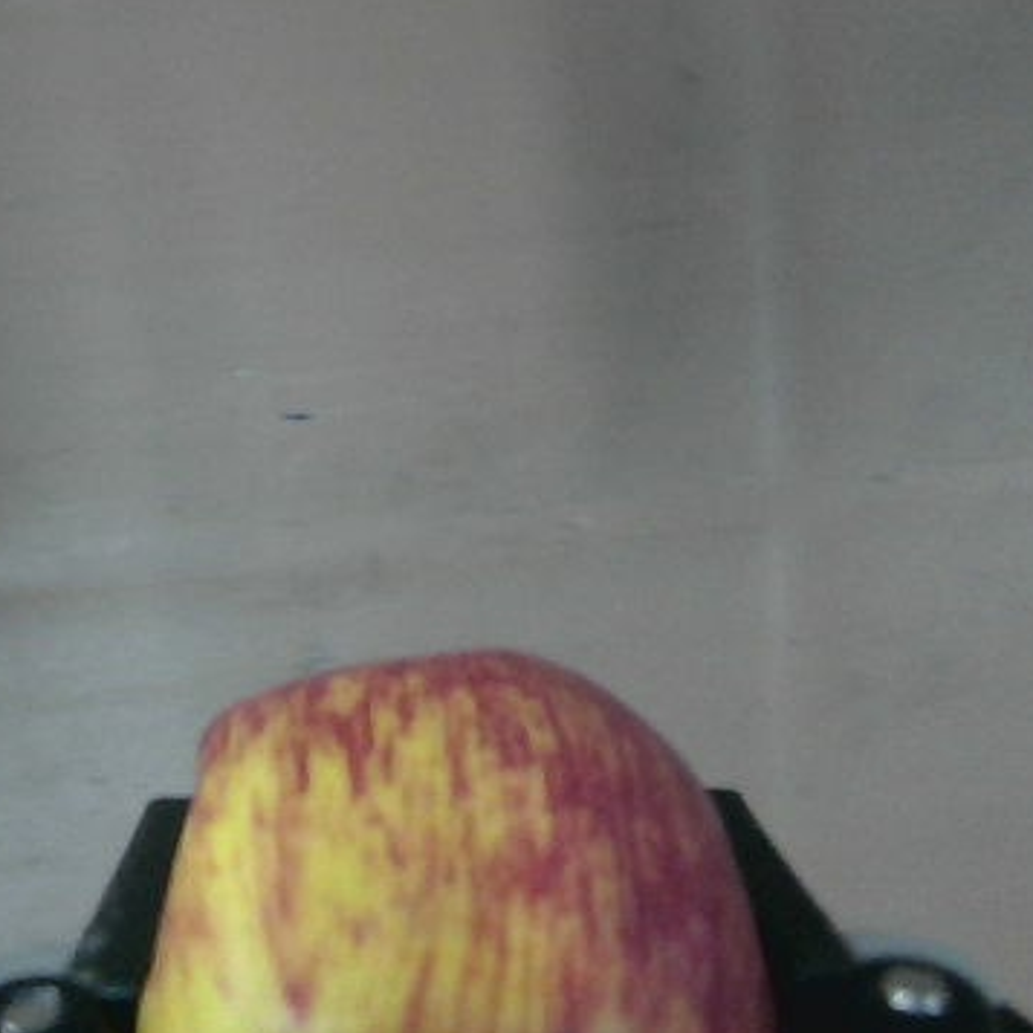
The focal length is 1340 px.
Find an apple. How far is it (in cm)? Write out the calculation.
Position in the image: (452, 863)
Opposite edges: (175, 862), (733, 862)
Size in pixels = 733 - 175 = 558 px
Physical size: about 5.1 cm
Distance = focal length * physical size / size in pixels = 1340 * 5.1 / 558 = 12.2 cm
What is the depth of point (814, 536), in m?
0.318
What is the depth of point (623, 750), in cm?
12.8
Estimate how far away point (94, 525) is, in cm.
31.3
